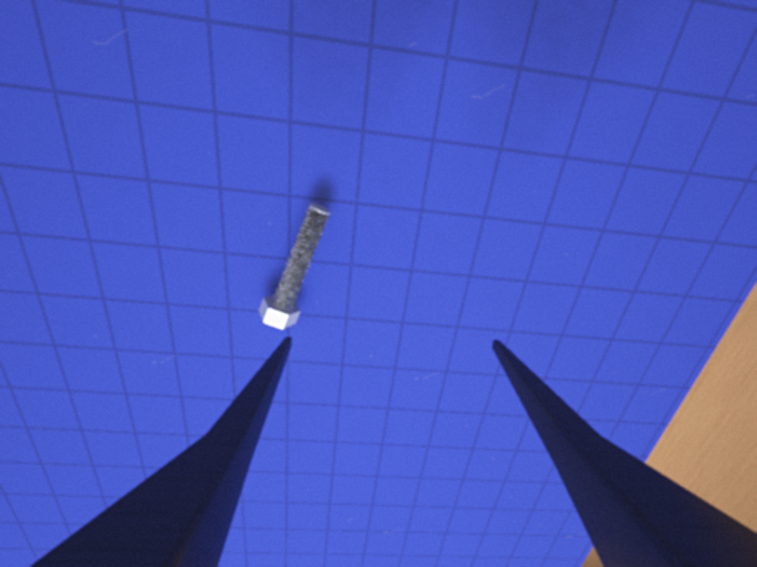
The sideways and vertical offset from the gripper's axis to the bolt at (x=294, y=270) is 4.8 cm to the left and 0.6 cm up.
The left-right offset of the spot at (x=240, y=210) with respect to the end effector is 7.6 cm to the left.
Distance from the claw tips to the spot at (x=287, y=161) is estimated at 10.6 cm.
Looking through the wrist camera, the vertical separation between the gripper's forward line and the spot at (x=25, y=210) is 3.6 cm up.
